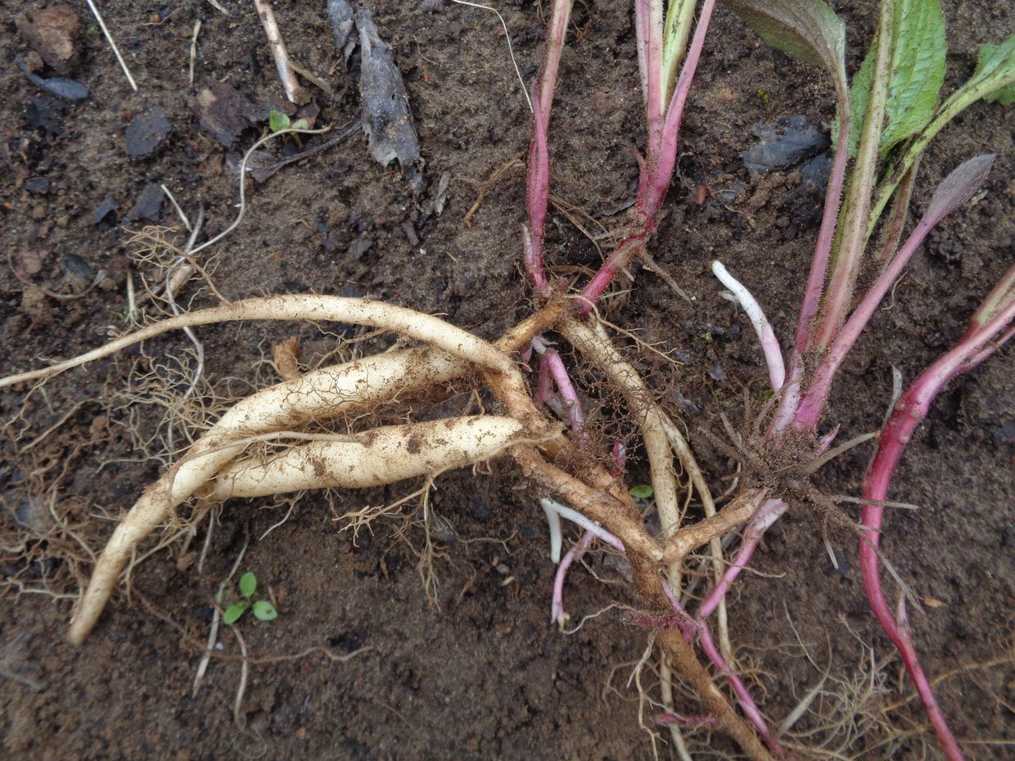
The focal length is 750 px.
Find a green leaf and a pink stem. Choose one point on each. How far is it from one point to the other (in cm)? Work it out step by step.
Green leaf: at (794, 24), depth ≈ 16.9 cm
Pink stem: at (825, 231), depth ≈ 17.1 cm
Offset in the image plane ≈ 4.7 cm
Depth offset = 17.1 − 16.9 = 0.2 cm
Distance = √(offset in the image plane² + depth offset²) = √(4.7² + 0.2²) = 4.7 cm
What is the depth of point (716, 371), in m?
0.187
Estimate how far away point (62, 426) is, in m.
0.189
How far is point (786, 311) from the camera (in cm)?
18.6
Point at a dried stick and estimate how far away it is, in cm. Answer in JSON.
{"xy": [106, 30], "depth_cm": 20.1}
